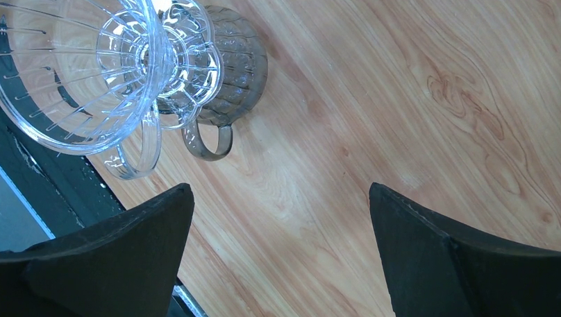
Looking at this photo, what's the depth of the point at 237,69? Reply in plain English.
The camera sees the point at 237,69 at a depth of 23.7 centimetres.
How far does the point at 521,224 lie from the point of view of this shot? Reply in plain English.
From the lens, the point at 521,224 is about 26.4 centimetres away.
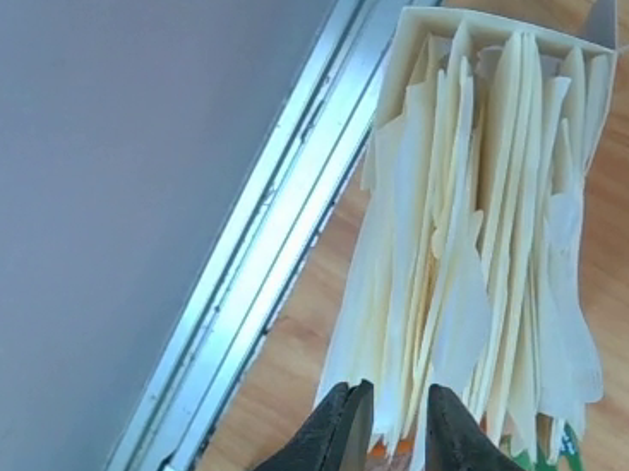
Looking at this photo, what's the depth of the point at 31,393? Reply in plain English.
The camera sees the point at 31,393 at a depth of 30.7 centimetres.
How far does the point at 527,38 lie from the point of view of this shot? Reply in plain English.
From the lens, the point at 527,38 is about 19.3 centimetres away.
